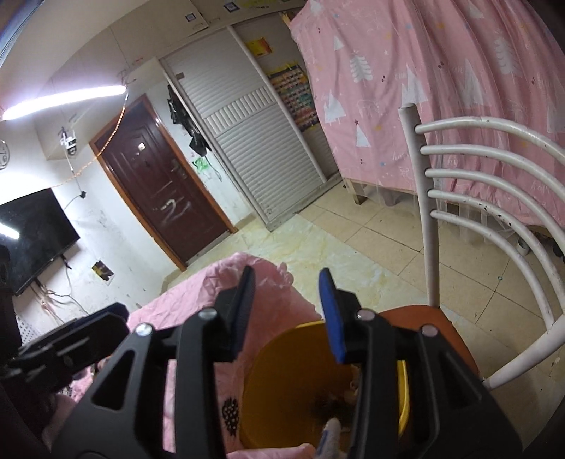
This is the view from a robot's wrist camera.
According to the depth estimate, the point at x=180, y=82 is 1.43 m from the camera.
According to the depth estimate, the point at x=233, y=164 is 1.81 m from the camera.
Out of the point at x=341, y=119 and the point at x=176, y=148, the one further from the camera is the point at x=176, y=148.
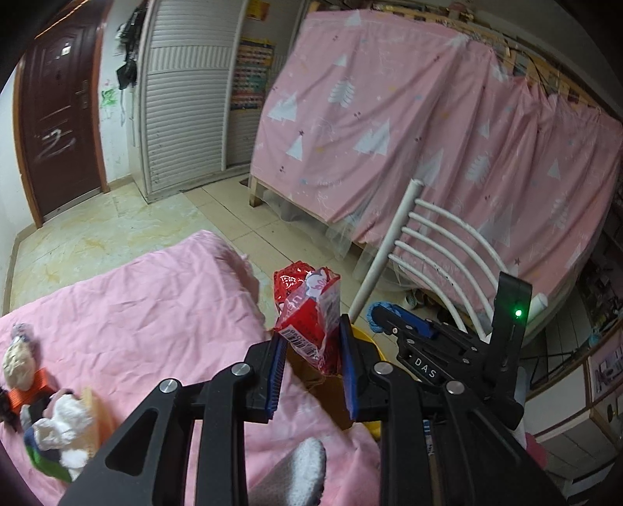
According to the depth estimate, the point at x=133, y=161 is 1.45 m from the camera.
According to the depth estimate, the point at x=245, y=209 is 1.70 m from the camera.
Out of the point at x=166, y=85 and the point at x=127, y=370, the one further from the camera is the point at x=166, y=85.
